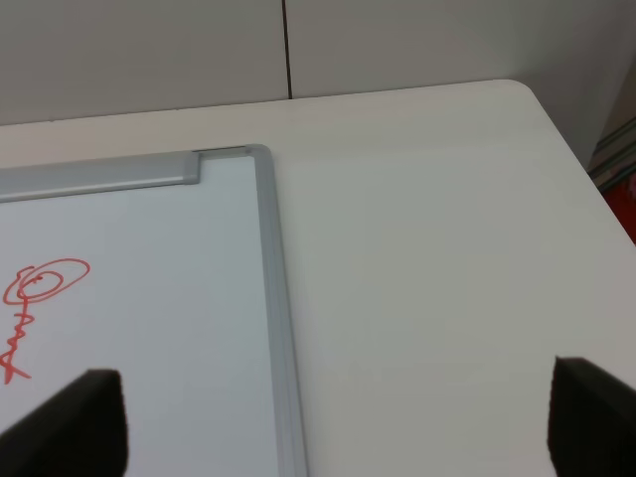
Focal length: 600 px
[request] Tell me how far into the scene pixel x=364, y=313 sits, measured from the camera. Answer in millimeters.
[reply] around 455 mm
[request] How far into the scene is the scribble at x=39, y=297, counting from the camera in millimeters?
[reply] around 471 mm
[request] Which sits closer to the camera, pixel x=44, y=223 or pixel x=456, y=386, in this frame?
[reply] pixel x=456, y=386
[request] I want to know how far pixel x=44, y=223 is from the scribble at x=39, y=297. Answer in millimeters.
[reply] around 84 mm
